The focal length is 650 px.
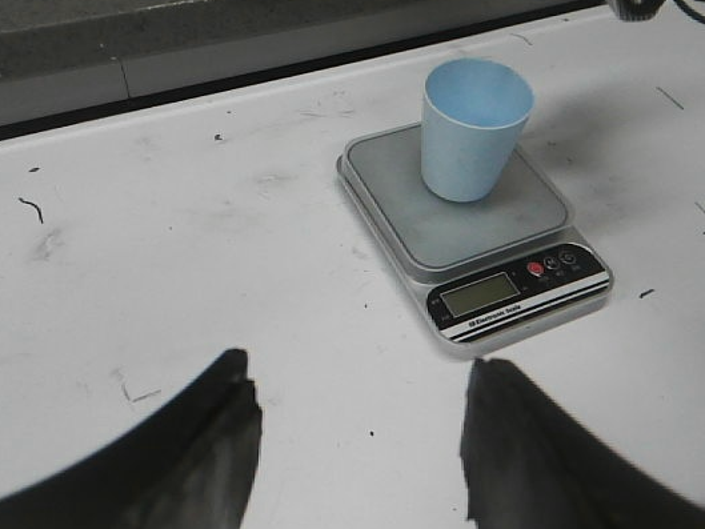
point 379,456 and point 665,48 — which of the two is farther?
point 665,48

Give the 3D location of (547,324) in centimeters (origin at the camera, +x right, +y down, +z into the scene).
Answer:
(13.8, 4.2, 45.9)

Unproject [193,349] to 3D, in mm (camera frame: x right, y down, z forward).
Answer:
(-105, 56, 440)

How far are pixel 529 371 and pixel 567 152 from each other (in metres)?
0.238

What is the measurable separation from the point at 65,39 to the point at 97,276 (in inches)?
7.51

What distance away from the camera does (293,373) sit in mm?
432

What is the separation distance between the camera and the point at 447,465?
1.305ft

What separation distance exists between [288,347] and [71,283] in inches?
6.36

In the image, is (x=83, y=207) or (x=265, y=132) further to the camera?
(x=265, y=132)

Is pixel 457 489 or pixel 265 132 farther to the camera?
pixel 265 132

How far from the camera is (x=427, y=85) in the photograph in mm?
440

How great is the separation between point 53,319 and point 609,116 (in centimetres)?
51.3

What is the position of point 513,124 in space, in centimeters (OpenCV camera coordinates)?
(10.3, -9.0, 41.5)

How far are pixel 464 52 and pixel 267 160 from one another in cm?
26.2

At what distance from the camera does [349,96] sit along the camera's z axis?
0.620 metres

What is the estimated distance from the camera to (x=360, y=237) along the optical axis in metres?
0.509

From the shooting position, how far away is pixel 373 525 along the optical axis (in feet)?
1.228

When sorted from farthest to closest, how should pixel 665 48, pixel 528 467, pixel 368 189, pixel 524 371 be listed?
pixel 665 48
pixel 368 189
pixel 524 371
pixel 528 467

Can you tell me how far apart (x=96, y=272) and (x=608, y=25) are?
1.973 feet

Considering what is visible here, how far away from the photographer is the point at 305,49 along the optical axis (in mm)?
627

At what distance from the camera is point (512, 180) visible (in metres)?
0.505

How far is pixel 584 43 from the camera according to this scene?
70.3 centimetres

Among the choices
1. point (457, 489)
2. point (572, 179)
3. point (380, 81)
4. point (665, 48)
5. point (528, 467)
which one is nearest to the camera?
point (528, 467)
